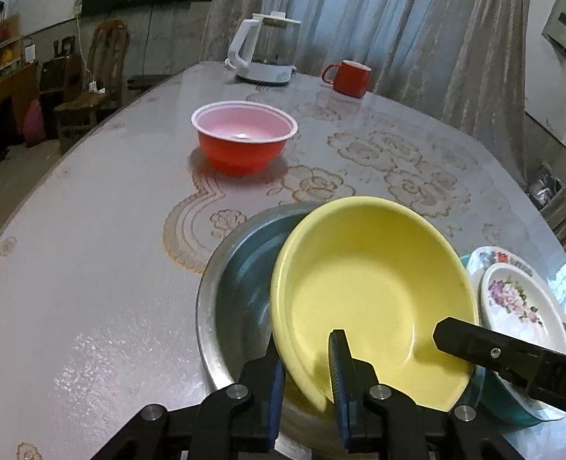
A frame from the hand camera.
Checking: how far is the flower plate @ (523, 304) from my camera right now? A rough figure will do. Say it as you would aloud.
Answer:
two hundred twenty-two millimetres
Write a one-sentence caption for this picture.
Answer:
A black gripper reaches toward a yellow bowl tilted inside a metal bowl on a table with other dishes.
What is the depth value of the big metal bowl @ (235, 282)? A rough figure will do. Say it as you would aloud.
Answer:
one hundred fifty-eight millimetres
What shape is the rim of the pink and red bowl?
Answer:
Round, like a circle
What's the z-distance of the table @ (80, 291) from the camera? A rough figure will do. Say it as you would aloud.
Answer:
one hundred sixty-nine millimetres
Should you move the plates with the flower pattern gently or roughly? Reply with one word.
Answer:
Gently
